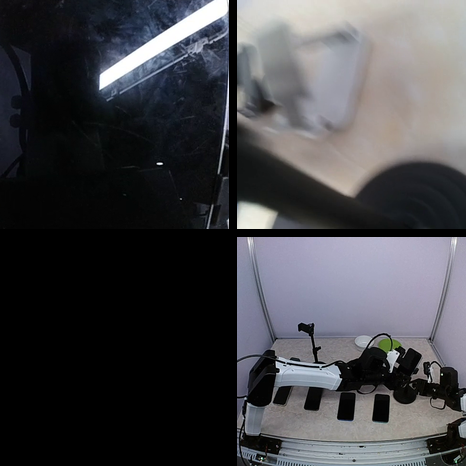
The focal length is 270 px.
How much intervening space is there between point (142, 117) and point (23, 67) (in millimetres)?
33

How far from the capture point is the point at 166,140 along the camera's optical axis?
0.073 m

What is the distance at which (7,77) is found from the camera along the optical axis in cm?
6.5

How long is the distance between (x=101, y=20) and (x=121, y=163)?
0.124 ft

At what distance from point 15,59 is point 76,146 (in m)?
0.028

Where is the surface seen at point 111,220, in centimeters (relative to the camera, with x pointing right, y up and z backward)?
(-0.1, -3.0, -7.3)

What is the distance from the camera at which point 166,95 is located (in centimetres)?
7.1

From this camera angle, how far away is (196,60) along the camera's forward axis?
7.1 centimetres

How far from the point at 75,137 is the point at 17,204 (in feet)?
0.083

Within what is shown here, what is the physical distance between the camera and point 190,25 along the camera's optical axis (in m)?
0.070

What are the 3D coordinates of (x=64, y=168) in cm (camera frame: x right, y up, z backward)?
(-1.3, -1.4, -7.0)

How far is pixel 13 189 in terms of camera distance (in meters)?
0.068

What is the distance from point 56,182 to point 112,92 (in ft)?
0.092

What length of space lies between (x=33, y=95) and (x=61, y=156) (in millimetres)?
17

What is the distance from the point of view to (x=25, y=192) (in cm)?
6.9

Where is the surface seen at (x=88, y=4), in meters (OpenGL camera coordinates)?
(-0.006, 0.028, -0.065)

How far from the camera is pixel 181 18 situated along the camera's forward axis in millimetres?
69

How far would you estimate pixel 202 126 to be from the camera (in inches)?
2.92
